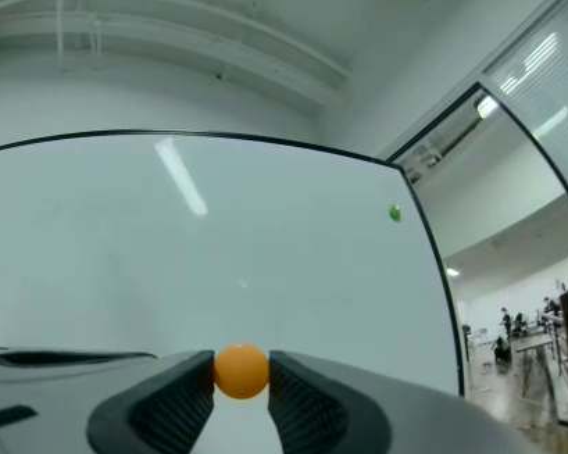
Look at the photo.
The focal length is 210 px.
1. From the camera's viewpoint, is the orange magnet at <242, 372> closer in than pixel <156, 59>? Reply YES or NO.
YES.
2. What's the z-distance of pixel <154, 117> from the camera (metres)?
Depth: 1.097 m.
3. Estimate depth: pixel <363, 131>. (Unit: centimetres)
Roughly 161.5 cm from the viewpoint.
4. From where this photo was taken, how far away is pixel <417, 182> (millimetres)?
3167 mm from the camera.
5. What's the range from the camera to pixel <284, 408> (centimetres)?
8.3 cm or so.
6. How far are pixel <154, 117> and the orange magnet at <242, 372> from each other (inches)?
Looks like 58.8 in.
